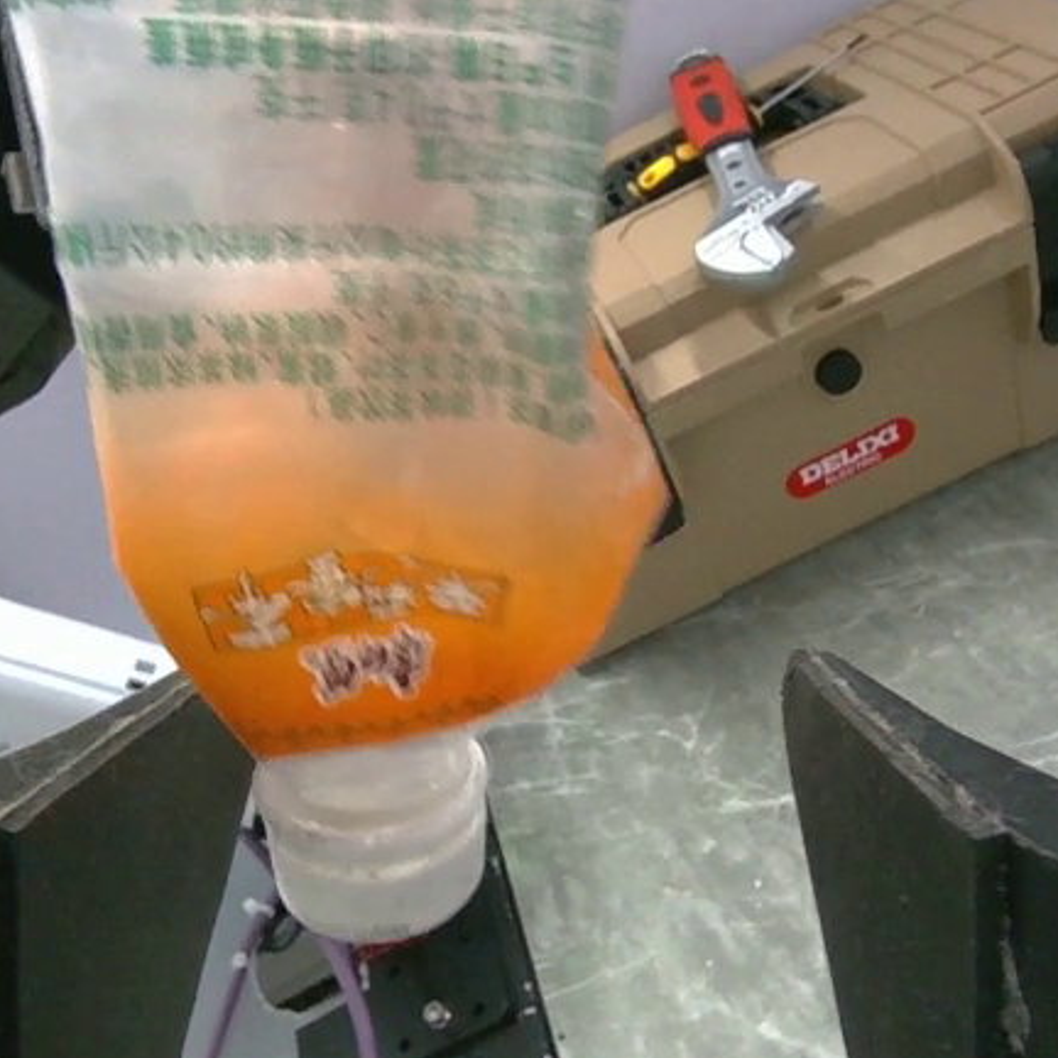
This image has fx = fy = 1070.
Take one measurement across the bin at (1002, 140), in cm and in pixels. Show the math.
Physical size ~ 27.2 cm
Edges: (766, 64), (964, 474)
Apparent size = sqrt((964 - 766)**2 + (474 - 64)**2) = 455 px
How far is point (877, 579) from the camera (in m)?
0.617
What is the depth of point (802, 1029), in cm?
45.6
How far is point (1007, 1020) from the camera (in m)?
0.076
